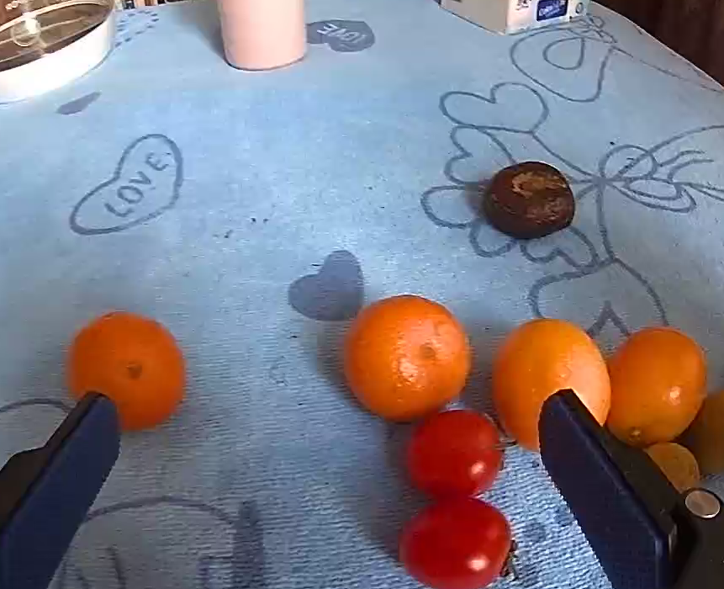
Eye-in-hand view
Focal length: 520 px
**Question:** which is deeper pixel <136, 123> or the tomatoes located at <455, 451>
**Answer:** Pixel <136, 123>.

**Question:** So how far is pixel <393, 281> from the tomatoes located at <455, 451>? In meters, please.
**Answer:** 0.086 meters.

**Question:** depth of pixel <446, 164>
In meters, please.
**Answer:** 0.261 meters.

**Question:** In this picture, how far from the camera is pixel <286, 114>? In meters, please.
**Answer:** 0.292 meters.

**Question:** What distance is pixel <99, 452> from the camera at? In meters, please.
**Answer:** 0.094 meters.

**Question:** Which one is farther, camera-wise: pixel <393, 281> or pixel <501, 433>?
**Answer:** Pixel <393, 281>.

